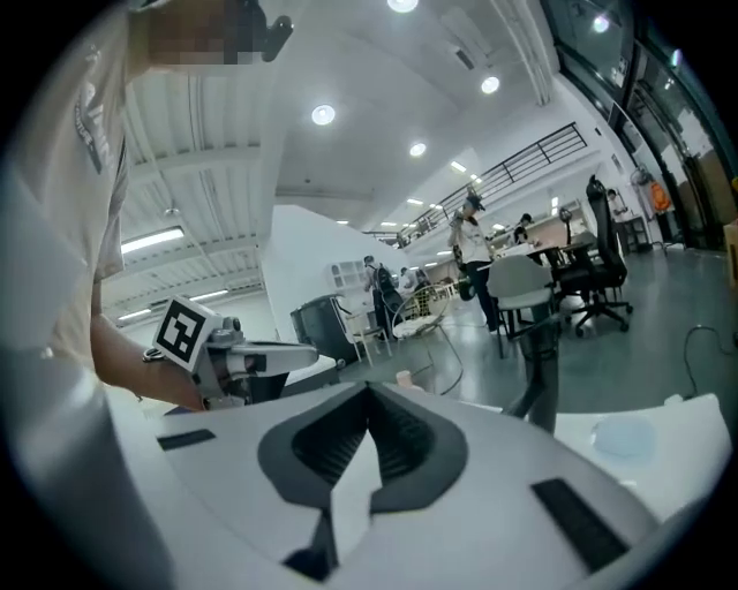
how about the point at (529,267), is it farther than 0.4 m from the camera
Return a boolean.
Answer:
true
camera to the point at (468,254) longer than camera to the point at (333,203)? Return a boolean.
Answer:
false
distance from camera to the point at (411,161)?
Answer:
about 5.30 m
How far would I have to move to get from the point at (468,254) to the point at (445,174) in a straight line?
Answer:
about 6.20 m
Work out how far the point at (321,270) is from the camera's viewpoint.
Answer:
about 3.41 m
